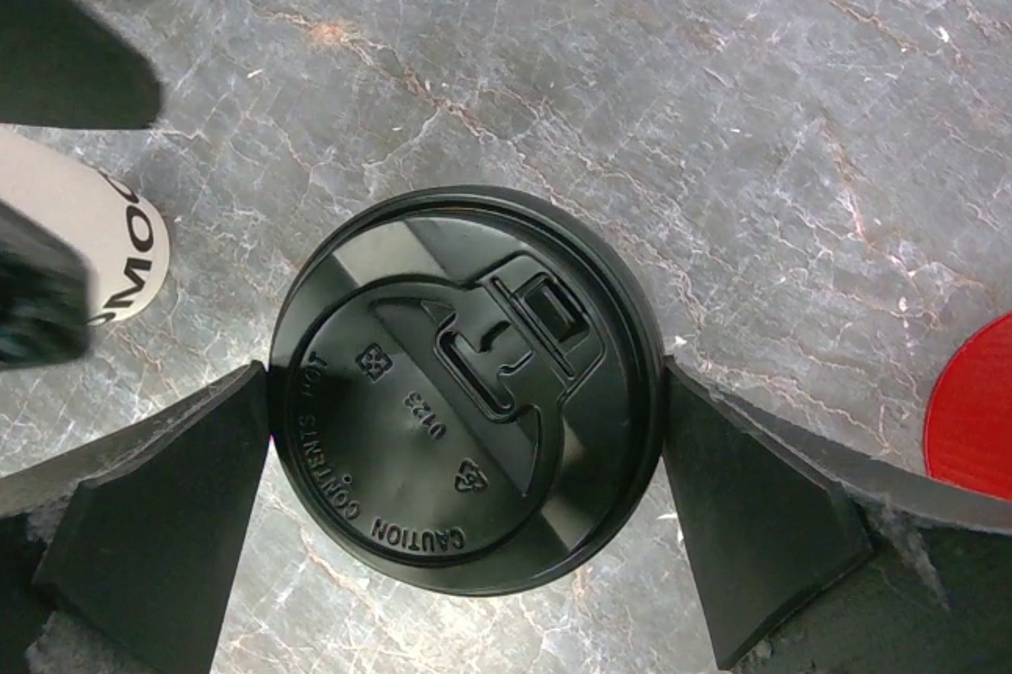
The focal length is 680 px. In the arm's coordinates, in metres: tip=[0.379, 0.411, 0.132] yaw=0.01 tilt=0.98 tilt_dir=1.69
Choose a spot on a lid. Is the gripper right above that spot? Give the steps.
Lid: pixel (465, 355)
Going straight down, the gripper lands at: (461, 378)
Gap right in the picture ≈ 0.002 m
Gap up in the picture ≈ 0.005 m
Picture right, in the arm's axes = (cos(yaw), sin(yaw)) = (cos(0.01), sin(0.01)) = (1.000, 0.010)
Picture up, in the arm's axes = (-sin(yaw), cos(yaw)) = (-0.010, 1.000)
Move = gap right * picture right + gap up * picture up = 0.002 * (1.000, 0.010) + 0.005 * (-0.010, 1.000) = (0.002, 0.005) m
New position = tip + move = (0.379, 0.411) + (0.002, 0.005) = (0.381, 0.416) m
Distance to move = sqrt(0.002^2 + 0.005^2) = 0.005 m
Lined up (within 0.02 m)? 0.005 < 0.02, so yes
